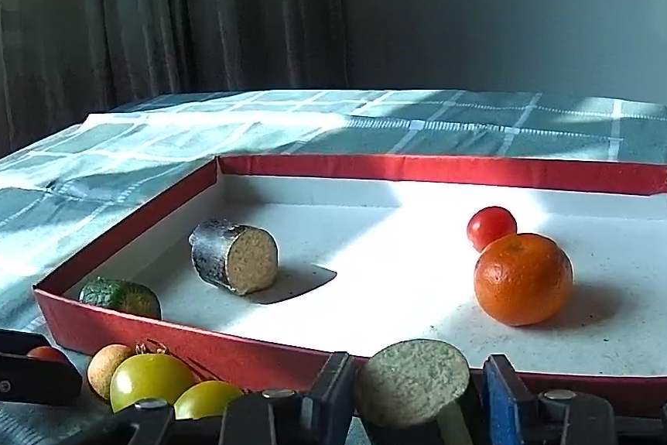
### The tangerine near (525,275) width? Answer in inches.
1.7 inches

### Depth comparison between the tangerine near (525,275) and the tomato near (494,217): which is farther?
the tomato

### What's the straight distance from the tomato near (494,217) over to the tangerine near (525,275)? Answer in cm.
6.6 centimeters

